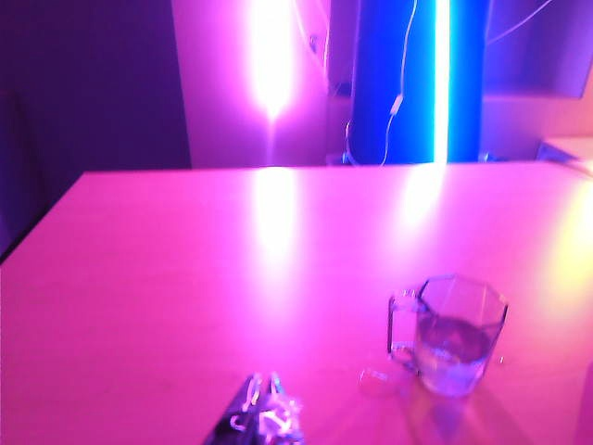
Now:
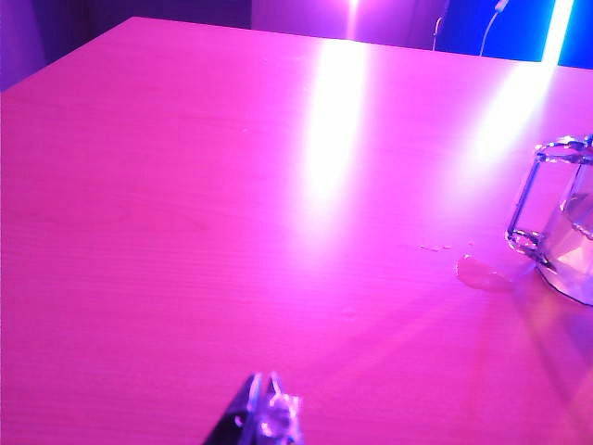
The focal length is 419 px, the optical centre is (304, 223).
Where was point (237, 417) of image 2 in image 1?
on the gripper
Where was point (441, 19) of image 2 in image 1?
[349, 123]
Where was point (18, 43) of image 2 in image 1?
out of view
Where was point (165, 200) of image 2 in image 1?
[140, 365]
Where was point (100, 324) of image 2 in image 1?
out of view
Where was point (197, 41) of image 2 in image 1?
[147, 192]
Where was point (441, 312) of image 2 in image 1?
[348, 424]
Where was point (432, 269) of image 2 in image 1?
[342, 387]
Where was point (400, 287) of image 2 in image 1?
[320, 408]
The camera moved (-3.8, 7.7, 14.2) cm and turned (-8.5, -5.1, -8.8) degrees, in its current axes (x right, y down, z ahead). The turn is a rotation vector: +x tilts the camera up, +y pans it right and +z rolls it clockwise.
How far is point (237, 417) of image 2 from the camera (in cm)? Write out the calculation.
Same point in image 1: it moves with the camera, so can't triangulate
Depth by eye ≈ 8.1 cm
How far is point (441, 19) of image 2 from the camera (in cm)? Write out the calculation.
Same point in image 1: (349, 123)
Lens distortion: small
Without the rotation = (349, 123) rotated by (8.5, 5.1, 8.8) degrees = (411, 64)
Parallax in y = 64 − 19 = 45 px
Pixels from centre = 64 − 223 = -159 px
Depth = (focal length × move down − pixels from centre × move ahead) / parallax = (419 × 7.7 − (-159) × 14.2) / 45 = (3226.3 − (-2257.8)) / 45 = 5484.1 / 45 = 121.9 cm
